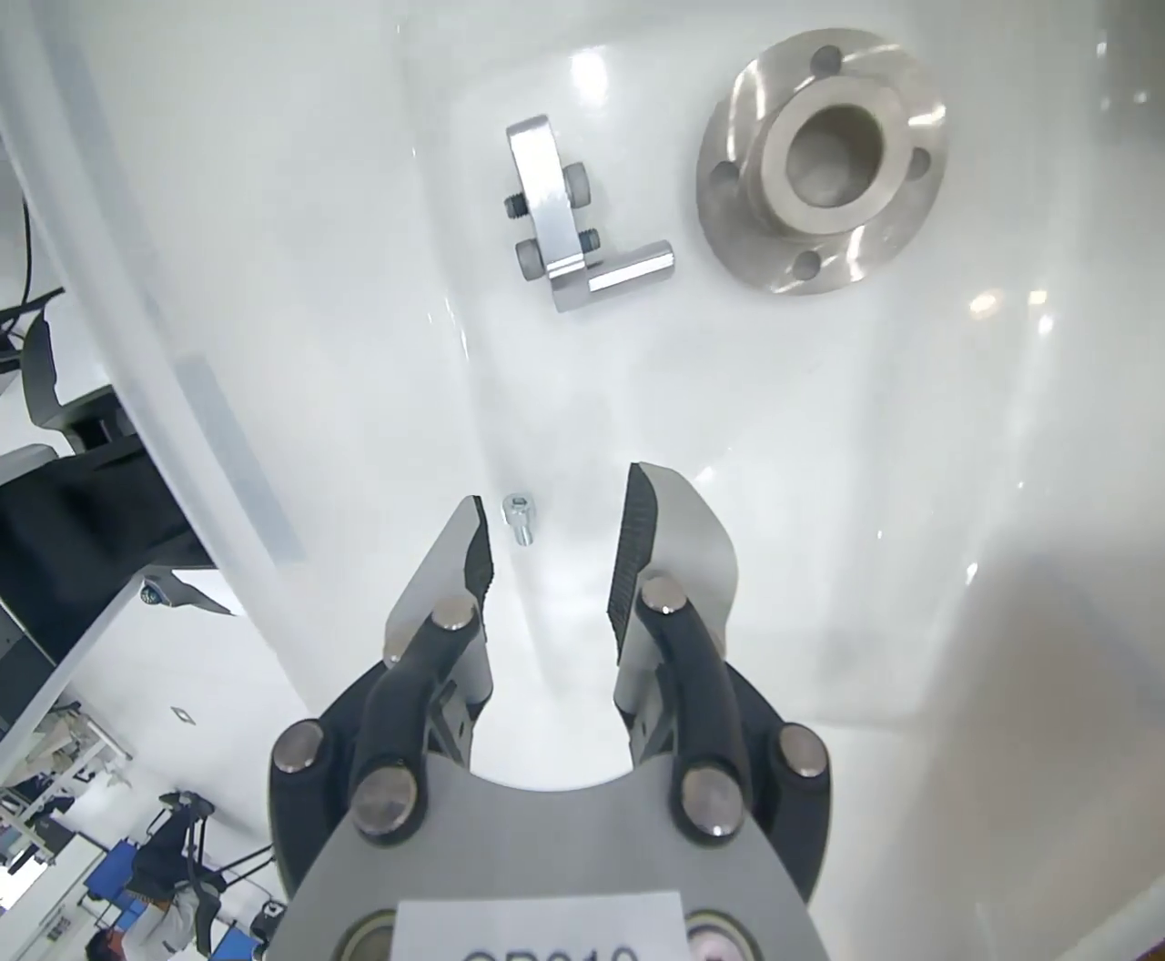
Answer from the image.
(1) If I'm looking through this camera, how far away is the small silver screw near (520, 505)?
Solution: ~18.3 cm
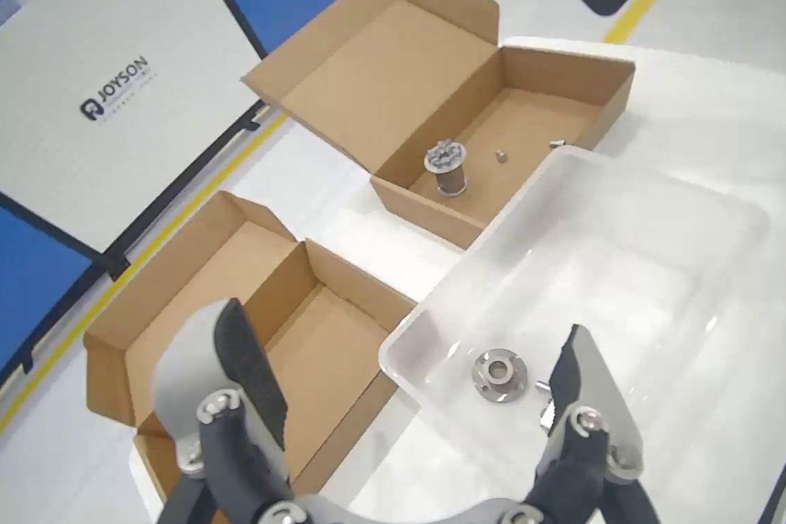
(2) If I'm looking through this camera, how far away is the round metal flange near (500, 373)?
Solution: ~33.6 cm
